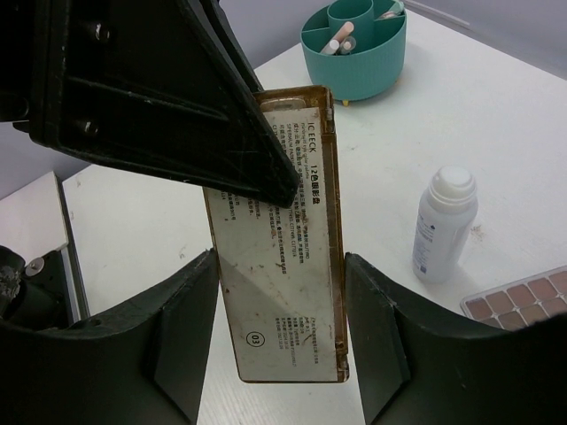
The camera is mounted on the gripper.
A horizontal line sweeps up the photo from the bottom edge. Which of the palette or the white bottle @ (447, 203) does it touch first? the palette
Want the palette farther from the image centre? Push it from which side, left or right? left
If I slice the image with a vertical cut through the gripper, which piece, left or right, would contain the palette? right
